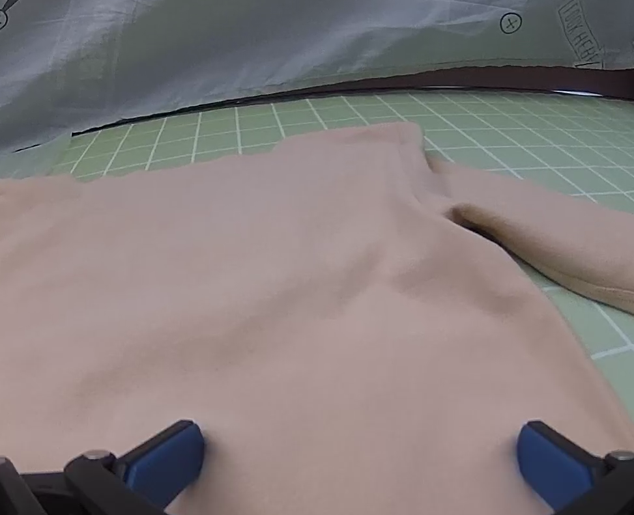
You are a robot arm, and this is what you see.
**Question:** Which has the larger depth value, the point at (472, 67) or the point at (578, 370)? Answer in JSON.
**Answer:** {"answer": "point at (472, 67)"}

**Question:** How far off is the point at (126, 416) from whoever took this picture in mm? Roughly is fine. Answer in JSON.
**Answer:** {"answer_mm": 157}

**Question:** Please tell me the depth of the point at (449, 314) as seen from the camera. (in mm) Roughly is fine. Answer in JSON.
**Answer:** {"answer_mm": 195}

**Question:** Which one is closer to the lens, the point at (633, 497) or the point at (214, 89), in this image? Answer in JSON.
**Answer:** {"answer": "point at (633, 497)"}

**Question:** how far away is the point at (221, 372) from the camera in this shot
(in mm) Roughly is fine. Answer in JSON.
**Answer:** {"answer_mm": 173}

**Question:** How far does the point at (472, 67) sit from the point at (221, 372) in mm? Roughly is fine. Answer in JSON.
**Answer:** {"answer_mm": 493}

